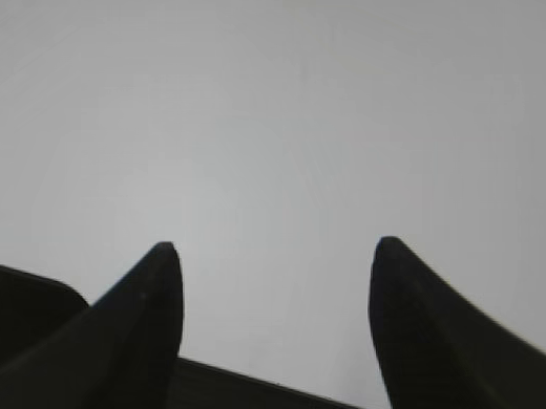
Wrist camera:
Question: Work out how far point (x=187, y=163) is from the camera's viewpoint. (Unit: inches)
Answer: Roughly 14.8in.

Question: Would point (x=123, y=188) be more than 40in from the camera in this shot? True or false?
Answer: False.

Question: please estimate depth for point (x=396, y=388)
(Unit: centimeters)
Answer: Point (x=396, y=388) sits about 10.6cm away.

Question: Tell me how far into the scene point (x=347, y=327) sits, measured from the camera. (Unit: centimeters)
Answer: I'd say 32.9cm.

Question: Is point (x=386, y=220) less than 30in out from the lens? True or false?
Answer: True.

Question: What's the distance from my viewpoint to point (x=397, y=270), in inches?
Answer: Approximately 4.0in.

